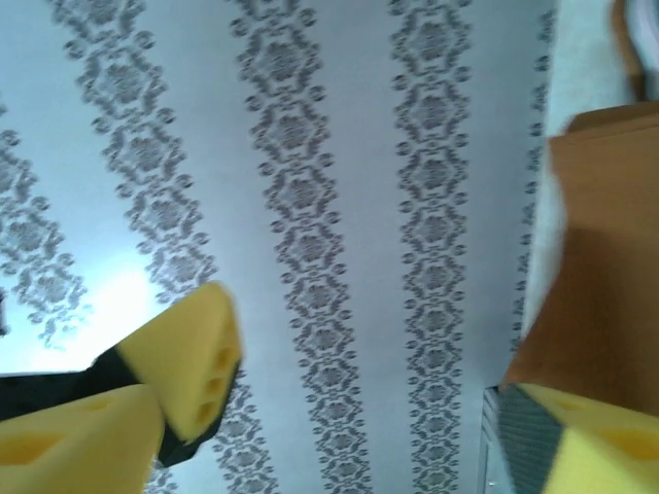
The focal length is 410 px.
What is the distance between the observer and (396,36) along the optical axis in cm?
34.6

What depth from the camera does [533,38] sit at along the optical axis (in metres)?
0.357

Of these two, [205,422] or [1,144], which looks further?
[1,144]

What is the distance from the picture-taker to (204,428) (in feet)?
0.586

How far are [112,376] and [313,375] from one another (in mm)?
336

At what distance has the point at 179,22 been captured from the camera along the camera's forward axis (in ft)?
1.066

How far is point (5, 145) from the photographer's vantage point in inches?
13.75

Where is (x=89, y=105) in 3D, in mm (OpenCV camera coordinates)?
(-206, -125, 343)

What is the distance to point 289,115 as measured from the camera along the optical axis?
36.5 centimetres

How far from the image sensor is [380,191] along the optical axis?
405 millimetres

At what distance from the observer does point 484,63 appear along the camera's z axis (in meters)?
0.362

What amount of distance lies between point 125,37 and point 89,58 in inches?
1.38

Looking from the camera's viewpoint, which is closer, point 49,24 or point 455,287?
point 49,24

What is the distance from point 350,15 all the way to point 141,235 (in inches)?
10.97

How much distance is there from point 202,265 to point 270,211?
9.2 centimetres

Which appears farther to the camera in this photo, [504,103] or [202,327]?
[504,103]

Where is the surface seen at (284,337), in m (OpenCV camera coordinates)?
(-0.052, 0.099, 0.467)

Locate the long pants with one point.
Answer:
(602, 258)
